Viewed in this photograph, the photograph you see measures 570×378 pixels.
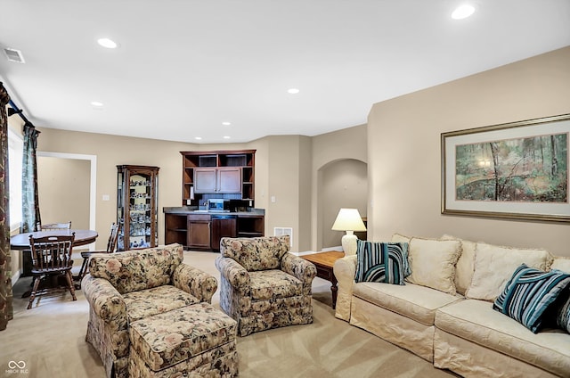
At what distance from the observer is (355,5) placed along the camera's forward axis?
6.44ft

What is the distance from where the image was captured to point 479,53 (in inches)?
104

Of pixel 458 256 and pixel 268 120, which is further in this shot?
pixel 268 120

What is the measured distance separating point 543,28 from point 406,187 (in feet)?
6.32

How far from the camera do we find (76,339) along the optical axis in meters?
2.77

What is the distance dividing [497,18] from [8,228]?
15.9 ft

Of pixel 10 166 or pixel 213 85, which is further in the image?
pixel 10 166

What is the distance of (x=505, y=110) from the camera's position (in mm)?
2877

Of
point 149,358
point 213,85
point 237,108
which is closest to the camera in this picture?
point 149,358

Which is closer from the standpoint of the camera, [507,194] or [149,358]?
[149,358]

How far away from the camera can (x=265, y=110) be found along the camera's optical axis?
14.7 feet

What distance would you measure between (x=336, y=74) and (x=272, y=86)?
755 millimetres

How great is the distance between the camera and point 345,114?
4.67 m

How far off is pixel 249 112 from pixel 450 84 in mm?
2708

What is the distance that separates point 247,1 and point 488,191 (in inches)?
112

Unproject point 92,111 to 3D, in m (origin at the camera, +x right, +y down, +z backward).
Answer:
(-2.99, -1.19, -4.60)

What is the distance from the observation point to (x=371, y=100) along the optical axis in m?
3.94

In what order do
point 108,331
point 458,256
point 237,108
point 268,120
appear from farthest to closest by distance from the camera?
point 268,120, point 237,108, point 458,256, point 108,331

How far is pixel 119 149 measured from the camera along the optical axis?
21.4 ft

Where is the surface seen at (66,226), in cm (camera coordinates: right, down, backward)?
(-376, 65, -511)

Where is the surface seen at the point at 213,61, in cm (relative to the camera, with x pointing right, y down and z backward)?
(-67, -120, -279)

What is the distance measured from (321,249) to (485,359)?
4.39 metres

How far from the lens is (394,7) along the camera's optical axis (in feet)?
6.49
